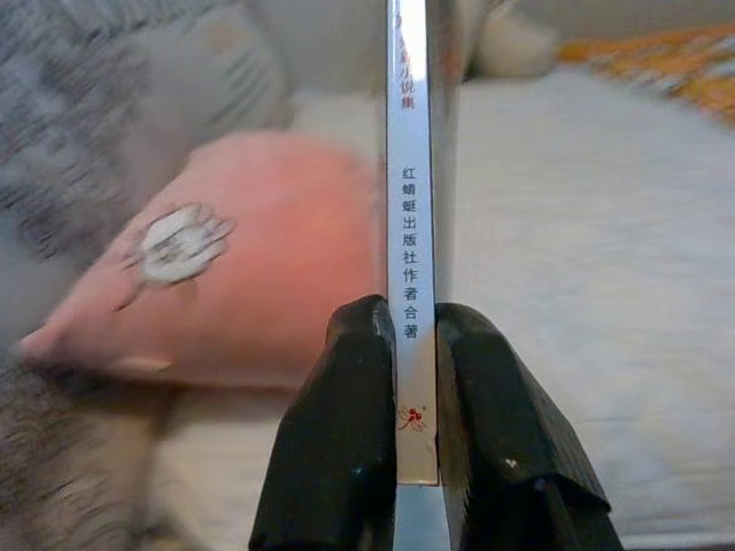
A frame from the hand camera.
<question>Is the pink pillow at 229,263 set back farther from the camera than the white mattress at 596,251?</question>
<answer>No.</answer>
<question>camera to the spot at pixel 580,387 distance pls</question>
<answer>38.1 cm.</answer>
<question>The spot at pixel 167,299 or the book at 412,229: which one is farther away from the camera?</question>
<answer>The spot at pixel 167,299.</answer>
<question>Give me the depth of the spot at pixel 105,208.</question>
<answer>43.0 cm.</answer>
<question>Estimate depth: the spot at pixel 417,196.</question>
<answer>9.6 cm.</answer>
